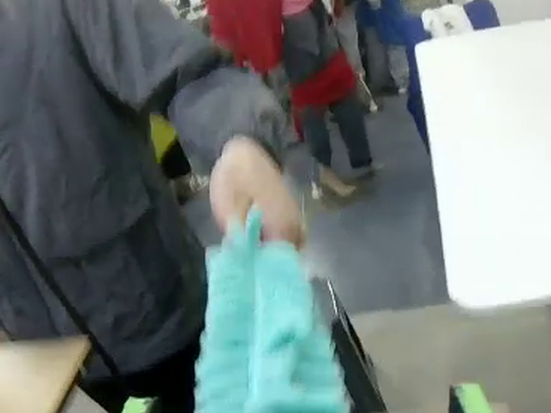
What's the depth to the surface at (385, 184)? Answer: about 257.2 centimeters
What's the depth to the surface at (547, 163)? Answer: about 80.0 centimeters
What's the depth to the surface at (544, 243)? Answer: about 65.2 centimeters
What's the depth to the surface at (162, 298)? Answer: about 76.1 centimeters
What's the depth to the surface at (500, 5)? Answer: about 321.3 centimeters
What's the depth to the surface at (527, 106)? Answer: about 98.8 centimeters
